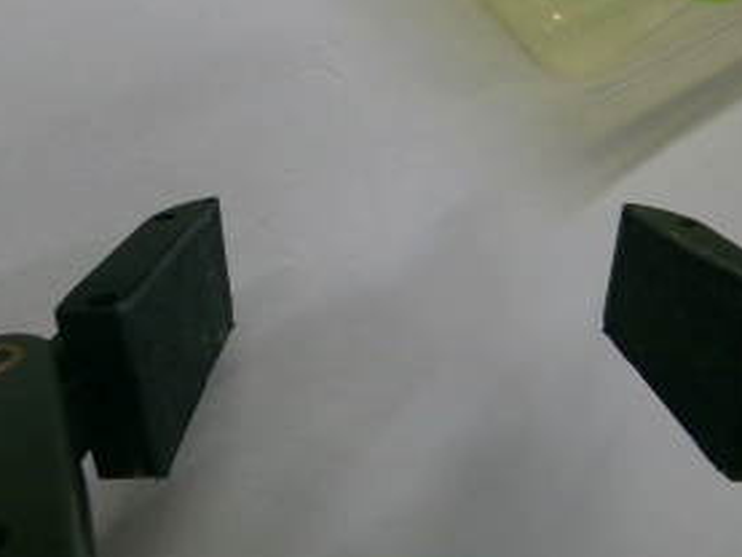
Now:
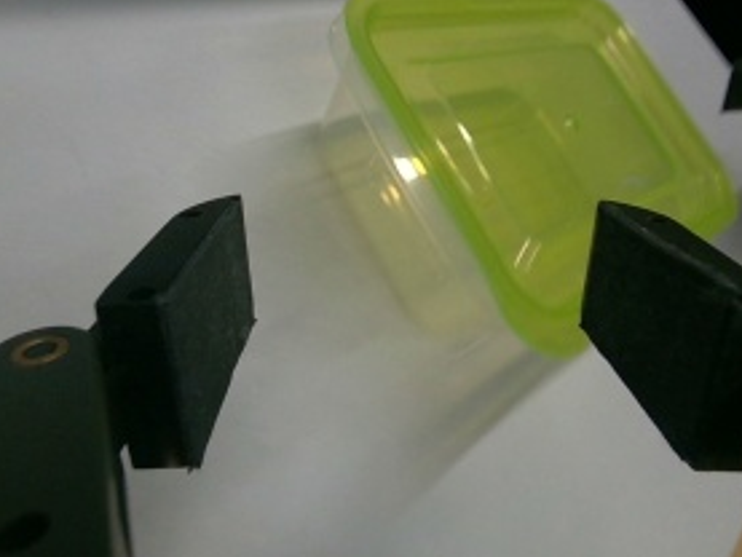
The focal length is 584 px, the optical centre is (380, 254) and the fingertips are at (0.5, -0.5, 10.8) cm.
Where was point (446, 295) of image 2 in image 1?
[592, 37]
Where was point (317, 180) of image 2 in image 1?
out of view
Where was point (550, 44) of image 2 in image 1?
out of view
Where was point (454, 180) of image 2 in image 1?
out of view
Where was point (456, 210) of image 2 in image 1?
out of view
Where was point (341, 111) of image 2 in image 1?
out of view
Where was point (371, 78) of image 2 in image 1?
out of view
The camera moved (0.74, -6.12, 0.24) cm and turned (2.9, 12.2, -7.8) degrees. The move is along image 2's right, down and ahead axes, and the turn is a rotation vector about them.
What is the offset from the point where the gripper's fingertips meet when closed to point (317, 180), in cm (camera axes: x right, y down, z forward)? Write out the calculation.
In image 1: out of view, so can't triangulate
Depth ~ 18.9 cm
Right of the camera = (x - centre x) * depth / focal length = (317 - 380) * 18.9 / 584 = -2.0 cm
Down from the camera = (y - centre y) * depth / focal length = (180 - 254) * 18.9 / 584 = -2.4 cm
From the fingertips = (right, down, depth) - fingertips = (-2.0, -2.4, 18.9) - (0.5, -0.5, 10.8) = (-2.5, -1.9, 8.1) cm
Between the fingers? no
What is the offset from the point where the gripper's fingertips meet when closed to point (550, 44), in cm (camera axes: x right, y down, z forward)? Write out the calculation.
In image 1: out of view, so can't triangulate
Depth ~ 22.6 cm
Right of the camera = (x - centre x) * depth / focal length = (550 - 380) * 22.6 / 584 = 6.6 cm
Down from the camera = (y - centre y) * depth / focal length = (44 - 254) * 22.6 / 584 = -8.1 cm
From the fingertips = (right, down, depth) - fingertips = (6.6, -8.1, 22.6) - (0.5, -0.5, 10.8) = (6.1, -7.6, 11.8) cm
Between the fingers? no
